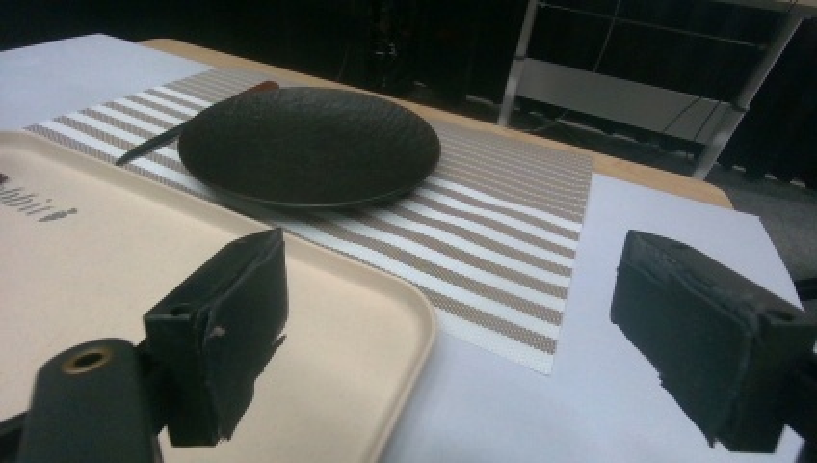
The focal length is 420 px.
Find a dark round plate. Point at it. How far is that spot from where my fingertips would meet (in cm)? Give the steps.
Where the fingertips would meet: pixel (441, 255), depth ≈ 11.2 cm
Dark round plate: pixel (305, 147), depth ≈ 35.8 cm
Ahead = object depth - fingertip depth = 35.8 - 11.2 = 24.6 cm
Right of the fingertips ≈ -9.6 cm
Down from the fingertips ≈ -7.8 cm
Straight-line distance = sqrt(ahead^2 + right^2 + down^2) = sqrt(24.6^2 + (-9.6)^2 + (-7.8)^2) = 27.5 cm
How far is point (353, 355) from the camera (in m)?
0.21
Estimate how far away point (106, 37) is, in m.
0.56
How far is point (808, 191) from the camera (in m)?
1.81
